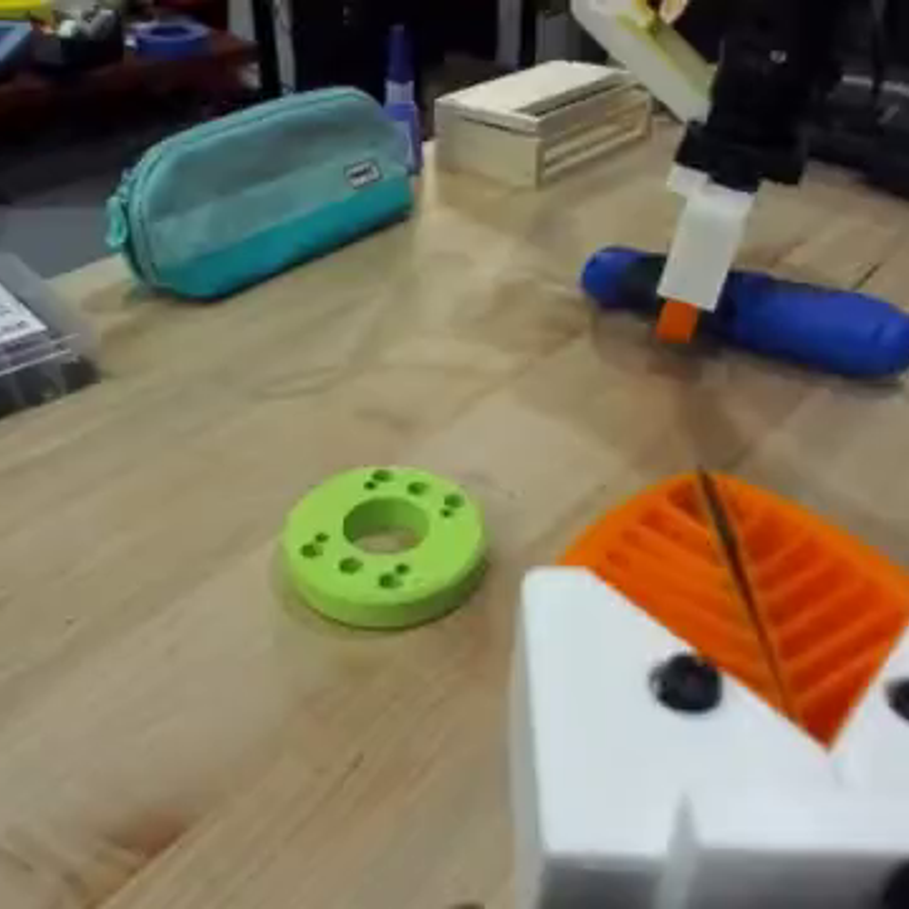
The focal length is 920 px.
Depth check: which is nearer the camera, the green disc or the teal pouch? the green disc
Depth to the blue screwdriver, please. approximately 52.6 centimeters
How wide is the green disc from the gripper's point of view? approximately 8.5 centimeters
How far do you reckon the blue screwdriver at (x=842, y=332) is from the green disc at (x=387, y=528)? approximately 28.8 centimeters
